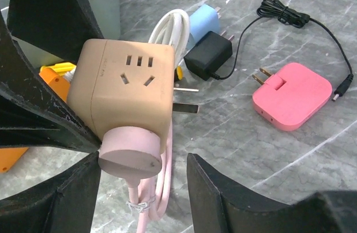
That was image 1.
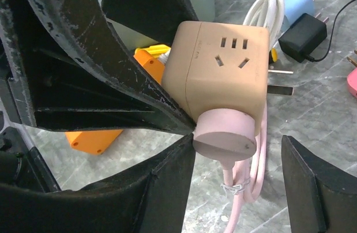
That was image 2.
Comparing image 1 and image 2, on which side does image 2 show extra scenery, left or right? Left
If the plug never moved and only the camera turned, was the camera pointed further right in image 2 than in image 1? No
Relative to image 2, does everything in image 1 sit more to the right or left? Left
